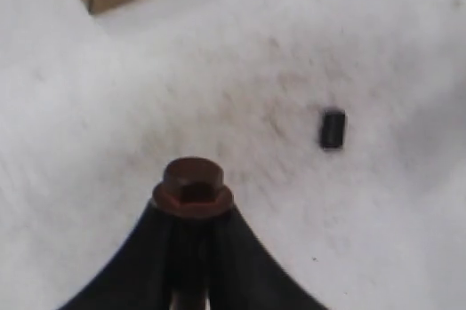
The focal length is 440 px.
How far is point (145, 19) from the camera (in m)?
0.399
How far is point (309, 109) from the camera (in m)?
0.401
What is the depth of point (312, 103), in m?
0.404
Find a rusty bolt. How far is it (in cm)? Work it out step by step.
Pixel: (192, 191)
Edges: (156, 188), (227, 188)
Size in the image = 227 − 156 = 71 px
Actual size ≈ 1.7 cm
Depth = focal length × actual size ÷ size in the image = 440 × 1.7 ÷ 71 = 10.5 cm
